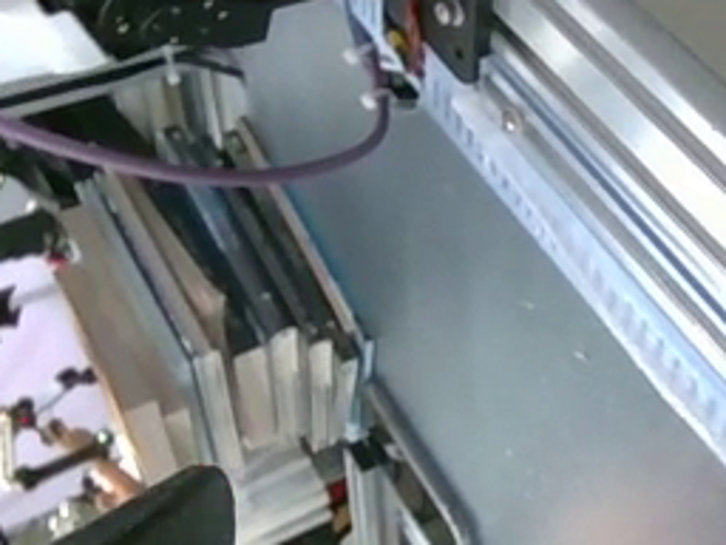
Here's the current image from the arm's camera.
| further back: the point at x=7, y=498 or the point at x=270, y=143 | point at x=7, y=498 |
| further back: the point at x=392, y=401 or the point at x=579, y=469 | point at x=392, y=401 |
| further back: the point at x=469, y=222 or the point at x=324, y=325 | point at x=324, y=325 |
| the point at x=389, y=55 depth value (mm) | 593 |
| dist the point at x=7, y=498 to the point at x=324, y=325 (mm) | 3491 |
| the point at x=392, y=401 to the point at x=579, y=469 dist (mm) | 290 |
